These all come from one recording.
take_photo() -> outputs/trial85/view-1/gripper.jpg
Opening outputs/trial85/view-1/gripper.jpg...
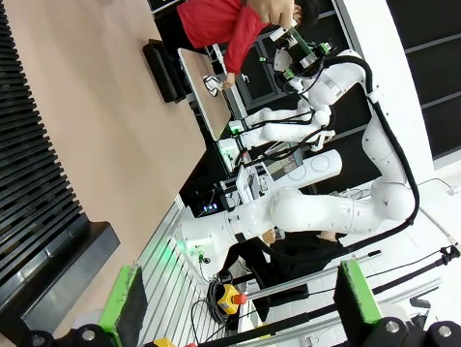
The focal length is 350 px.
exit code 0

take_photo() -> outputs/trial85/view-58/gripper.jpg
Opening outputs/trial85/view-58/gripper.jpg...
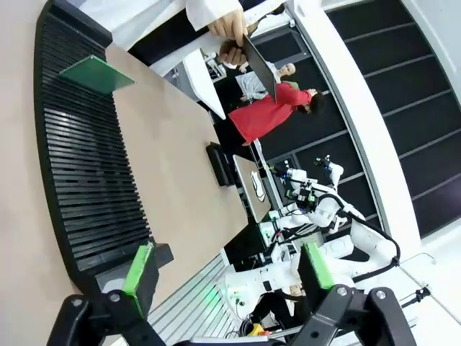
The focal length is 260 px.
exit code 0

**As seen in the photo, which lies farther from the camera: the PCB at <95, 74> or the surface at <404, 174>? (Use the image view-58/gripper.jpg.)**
surface at <404, 174>

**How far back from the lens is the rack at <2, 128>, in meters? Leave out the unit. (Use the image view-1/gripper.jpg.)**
0.277

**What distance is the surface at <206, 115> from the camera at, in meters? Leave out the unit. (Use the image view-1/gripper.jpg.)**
2.045

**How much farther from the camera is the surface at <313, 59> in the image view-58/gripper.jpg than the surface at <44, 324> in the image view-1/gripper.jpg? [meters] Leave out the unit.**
4.632

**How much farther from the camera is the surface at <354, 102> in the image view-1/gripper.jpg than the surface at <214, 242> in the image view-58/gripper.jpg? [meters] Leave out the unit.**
4.188

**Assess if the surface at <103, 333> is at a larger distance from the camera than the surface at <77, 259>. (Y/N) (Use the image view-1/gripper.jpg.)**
N

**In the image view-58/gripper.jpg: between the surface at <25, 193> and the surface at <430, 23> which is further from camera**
surface at <430, 23>

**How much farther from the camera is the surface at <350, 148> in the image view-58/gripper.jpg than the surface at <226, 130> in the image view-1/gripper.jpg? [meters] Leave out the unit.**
2.135

